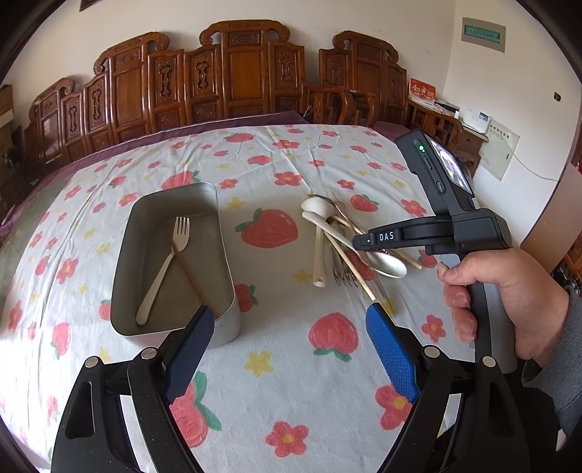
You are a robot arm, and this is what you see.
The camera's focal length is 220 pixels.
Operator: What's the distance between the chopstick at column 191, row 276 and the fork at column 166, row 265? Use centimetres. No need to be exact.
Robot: 4 centimetres
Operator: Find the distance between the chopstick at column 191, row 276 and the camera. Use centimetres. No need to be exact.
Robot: 24 centimetres
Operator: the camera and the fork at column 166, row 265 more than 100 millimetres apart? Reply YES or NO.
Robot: YES
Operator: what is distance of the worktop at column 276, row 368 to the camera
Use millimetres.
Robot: 183 millimetres
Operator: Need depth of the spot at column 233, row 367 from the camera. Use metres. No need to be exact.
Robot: 0.18 metres
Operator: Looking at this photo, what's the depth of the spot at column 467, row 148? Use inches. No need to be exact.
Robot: 44 inches
